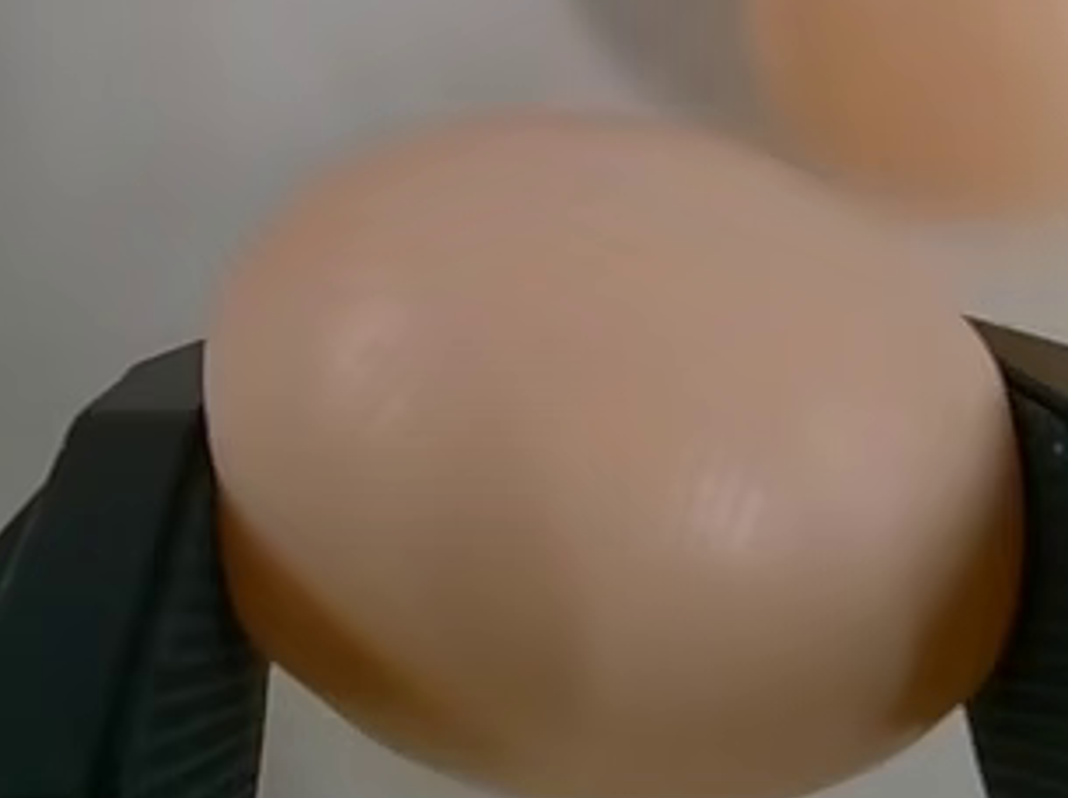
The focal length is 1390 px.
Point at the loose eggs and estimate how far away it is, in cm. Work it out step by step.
Location: (611, 453)
Edge pixels: (215, 465), (1017, 465)
Size in pixels = 1017 − 215 = 802 px
True size ≈ 4.4 cm
Depth = focal length × true size ÷ size in pixels = 1390 × 4.4 ÷ 802 = 7.6 cm
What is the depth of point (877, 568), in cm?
7.2
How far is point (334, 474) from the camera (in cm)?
7.2
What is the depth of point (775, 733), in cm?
7.2
